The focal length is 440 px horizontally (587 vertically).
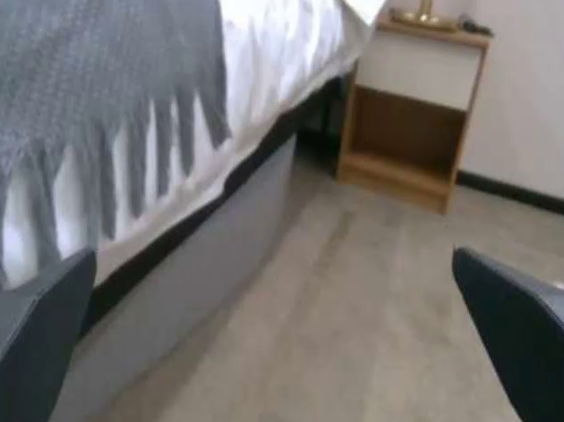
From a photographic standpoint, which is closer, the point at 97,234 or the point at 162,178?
the point at 97,234

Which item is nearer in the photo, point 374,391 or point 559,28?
point 374,391

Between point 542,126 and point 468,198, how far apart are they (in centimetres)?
31.3

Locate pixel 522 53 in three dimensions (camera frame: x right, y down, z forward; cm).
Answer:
(85.2, -42.0, 169.5)

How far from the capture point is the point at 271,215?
1.14 metres

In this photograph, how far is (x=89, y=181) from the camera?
0.39 m

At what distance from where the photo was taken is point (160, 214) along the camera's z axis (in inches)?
21.00

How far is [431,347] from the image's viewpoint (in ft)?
3.22

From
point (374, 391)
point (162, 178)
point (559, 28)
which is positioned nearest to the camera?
point (162, 178)

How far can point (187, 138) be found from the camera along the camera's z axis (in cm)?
54.7

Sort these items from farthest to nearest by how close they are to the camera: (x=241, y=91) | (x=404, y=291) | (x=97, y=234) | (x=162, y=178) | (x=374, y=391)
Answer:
(x=404, y=291)
(x=374, y=391)
(x=241, y=91)
(x=162, y=178)
(x=97, y=234)

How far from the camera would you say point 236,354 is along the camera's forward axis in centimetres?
84.7

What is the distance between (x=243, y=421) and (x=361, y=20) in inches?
36.02

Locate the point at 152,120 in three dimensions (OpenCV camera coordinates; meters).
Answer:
(-0.144, -0.075, 0.478)

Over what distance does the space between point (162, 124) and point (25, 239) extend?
0.20 meters

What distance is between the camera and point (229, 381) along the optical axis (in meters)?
0.79

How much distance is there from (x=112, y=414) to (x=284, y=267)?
0.55 m

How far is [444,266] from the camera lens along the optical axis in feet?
4.23

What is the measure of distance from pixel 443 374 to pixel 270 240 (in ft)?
1.58

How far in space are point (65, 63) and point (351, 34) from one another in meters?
1.10

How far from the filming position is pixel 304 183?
1.60 m

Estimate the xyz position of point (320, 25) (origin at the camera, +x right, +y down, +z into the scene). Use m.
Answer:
(0.088, -0.335, 1.098)

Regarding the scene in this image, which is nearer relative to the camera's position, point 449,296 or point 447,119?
point 449,296
